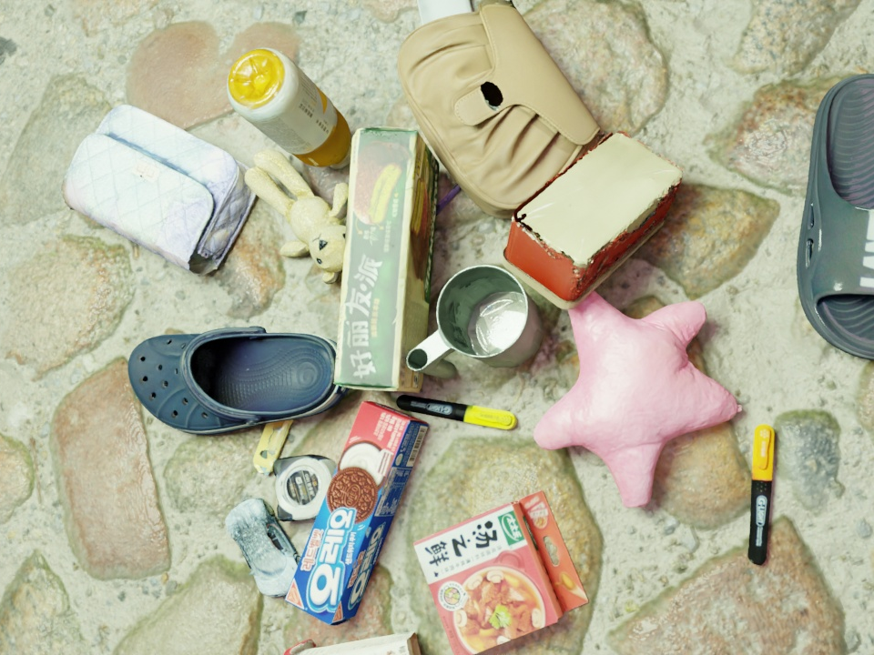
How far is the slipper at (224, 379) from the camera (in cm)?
83.6
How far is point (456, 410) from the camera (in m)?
0.81
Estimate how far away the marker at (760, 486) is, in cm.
74.1
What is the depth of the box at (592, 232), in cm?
74.7
